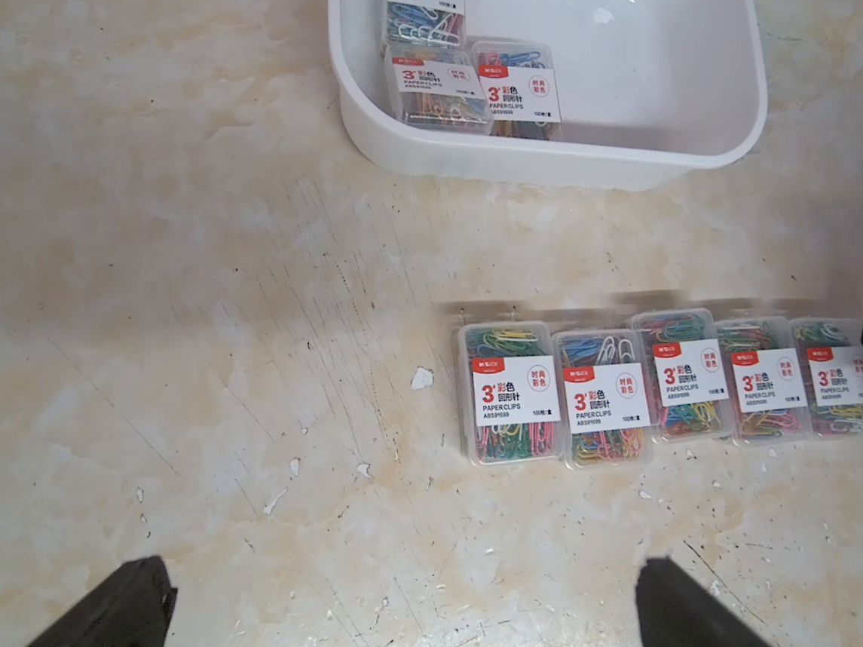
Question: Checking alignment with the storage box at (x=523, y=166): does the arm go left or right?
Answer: right

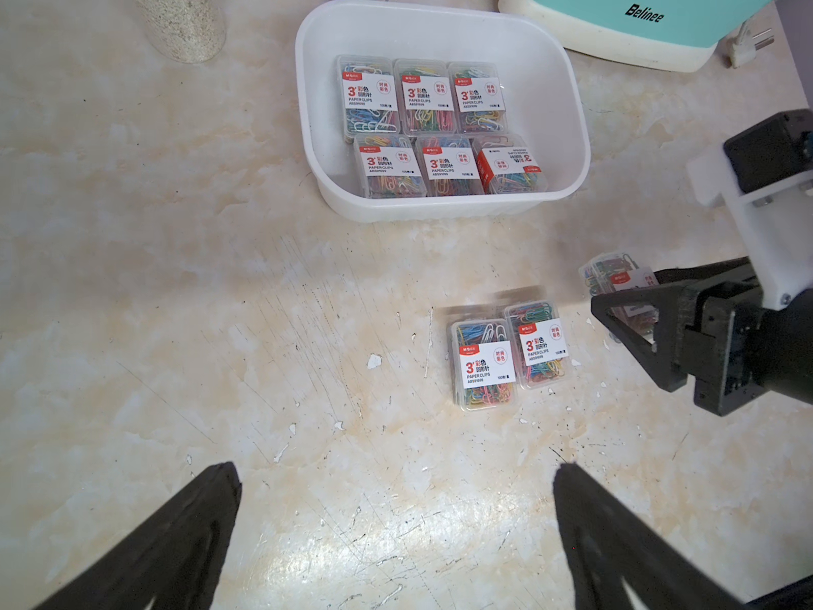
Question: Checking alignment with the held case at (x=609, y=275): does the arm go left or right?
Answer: right

